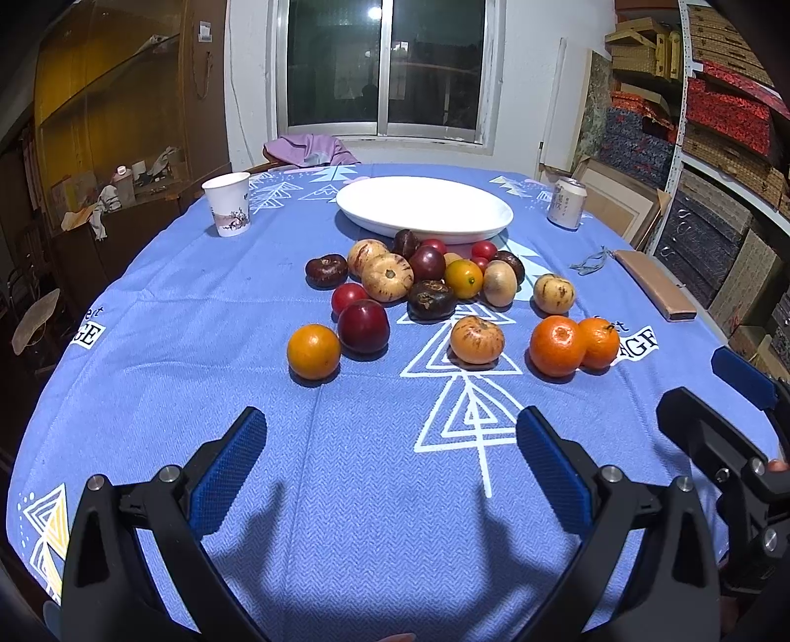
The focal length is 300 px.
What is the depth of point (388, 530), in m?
0.128
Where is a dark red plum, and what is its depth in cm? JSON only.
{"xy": [364, 327], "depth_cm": 21.0}
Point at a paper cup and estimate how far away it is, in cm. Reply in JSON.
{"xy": [227, 210], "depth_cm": 36.0}
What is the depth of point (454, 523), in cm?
13.1
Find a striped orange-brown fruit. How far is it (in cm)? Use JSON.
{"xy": [477, 339], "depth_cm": 20.6}
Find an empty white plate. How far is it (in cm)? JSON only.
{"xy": [424, 208], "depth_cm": 45.4}
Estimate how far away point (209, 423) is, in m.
0.168
